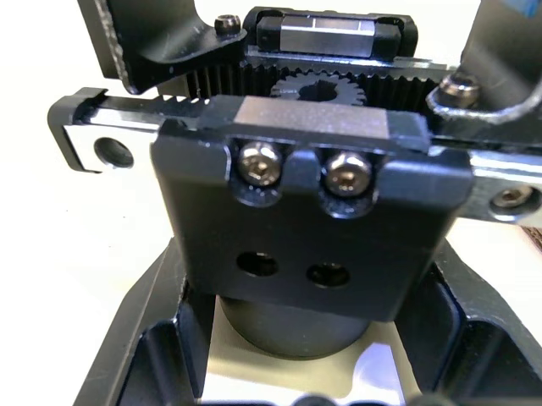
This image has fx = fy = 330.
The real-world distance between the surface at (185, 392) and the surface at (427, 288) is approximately 5 cm.
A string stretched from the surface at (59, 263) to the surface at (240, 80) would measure 8 cm.
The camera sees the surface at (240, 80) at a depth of 7 cm.
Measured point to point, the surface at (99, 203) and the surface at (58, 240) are 2 cm apart.
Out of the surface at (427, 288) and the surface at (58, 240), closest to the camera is the surface at (427, 288).
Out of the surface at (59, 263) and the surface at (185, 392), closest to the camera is the surface at (185, 392).
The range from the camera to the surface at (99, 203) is 12 cm.
